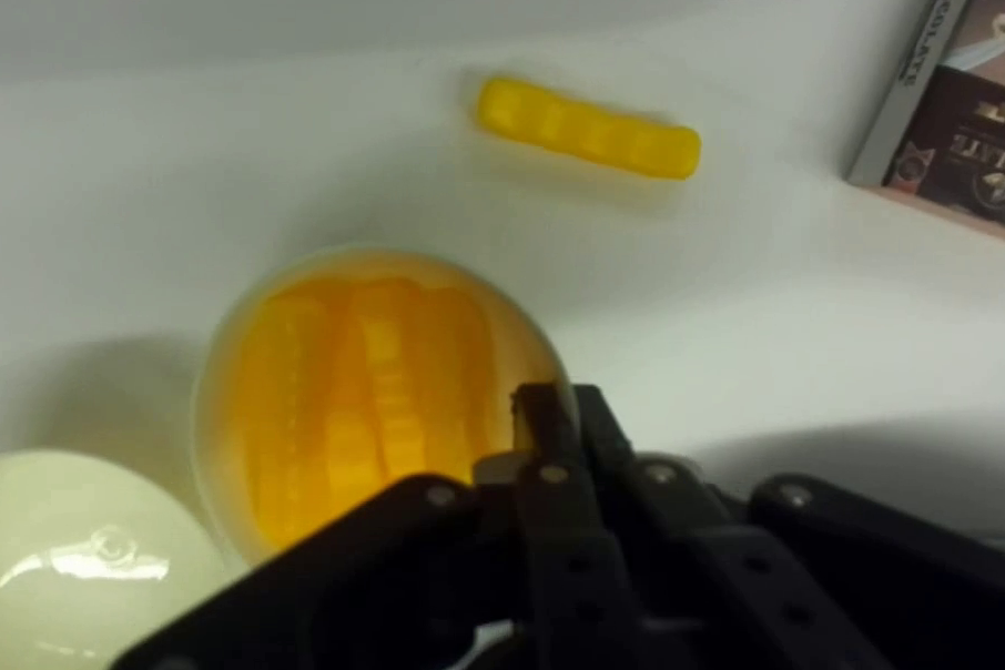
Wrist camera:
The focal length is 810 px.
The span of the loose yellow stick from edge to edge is 0.013 m.
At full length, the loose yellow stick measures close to 0.053 m.
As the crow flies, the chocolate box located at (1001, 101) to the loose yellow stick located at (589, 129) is 0.086 m.
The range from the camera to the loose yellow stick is 0.185 m.
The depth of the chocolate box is 0.174 m.
